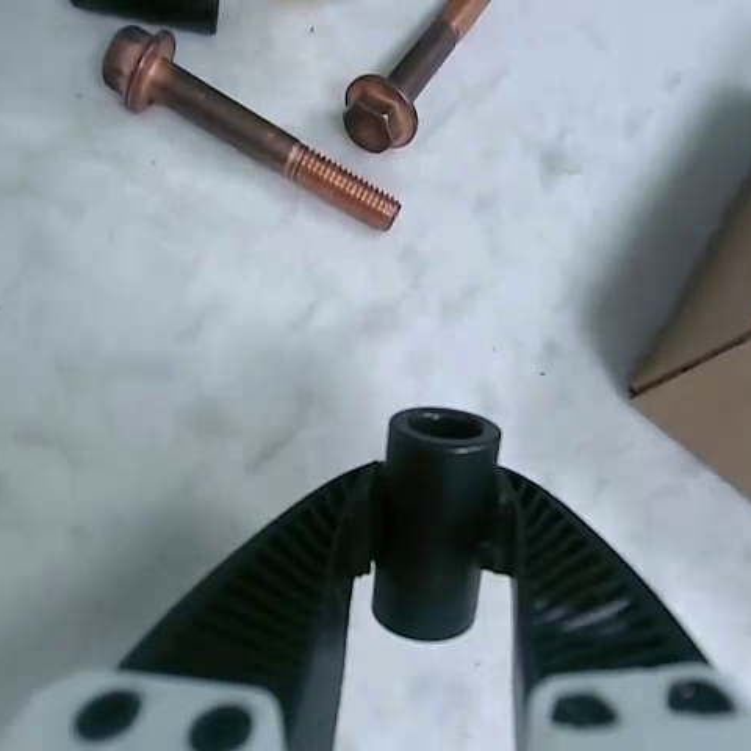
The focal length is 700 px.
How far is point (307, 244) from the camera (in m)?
0.170
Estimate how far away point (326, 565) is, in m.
0.100
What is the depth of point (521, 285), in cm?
18.6
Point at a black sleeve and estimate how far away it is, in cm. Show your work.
Position in the image: (438, 524)
Edge pixels: (423, 641), (444, 409)
Apparent size = √((444 - 423)² + (641 - 409)²) = 233 px
Physical size ≈ 4.0 cm
Depth = focal length · physical size / apparent size = 700 · 4.0 / 233 = 12.0 cm
